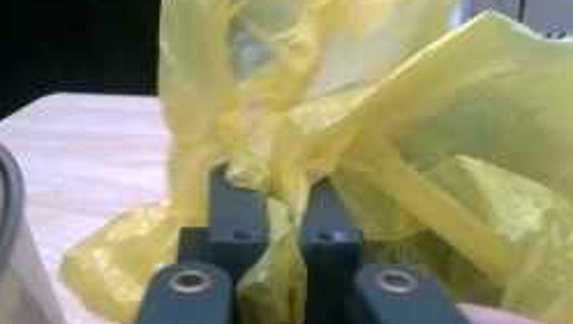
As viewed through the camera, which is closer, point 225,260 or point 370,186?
point 225,260

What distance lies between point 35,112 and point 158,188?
0.292 meters

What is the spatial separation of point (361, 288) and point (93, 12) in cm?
131.3

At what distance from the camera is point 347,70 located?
0.125 meters

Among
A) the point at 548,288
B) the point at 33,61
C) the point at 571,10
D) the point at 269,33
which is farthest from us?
the point at 571,10

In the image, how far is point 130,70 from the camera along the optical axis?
134.1 cm

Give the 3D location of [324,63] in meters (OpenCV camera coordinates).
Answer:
(0.009, -0.024, 0.125)

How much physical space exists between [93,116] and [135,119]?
0.059m

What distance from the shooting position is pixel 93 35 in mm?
1238

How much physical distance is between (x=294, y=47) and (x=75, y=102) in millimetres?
541

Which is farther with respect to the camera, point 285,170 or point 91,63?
point 91,63

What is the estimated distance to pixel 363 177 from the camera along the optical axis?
116 mm

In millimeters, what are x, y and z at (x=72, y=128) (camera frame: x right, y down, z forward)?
(-233, -37, 523)

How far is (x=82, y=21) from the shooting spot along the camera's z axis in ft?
3.957

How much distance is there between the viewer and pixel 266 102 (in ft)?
0.399

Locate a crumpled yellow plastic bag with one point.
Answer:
(428,126)

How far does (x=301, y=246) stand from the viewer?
0.081 m

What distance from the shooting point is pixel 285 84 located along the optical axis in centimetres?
12.2
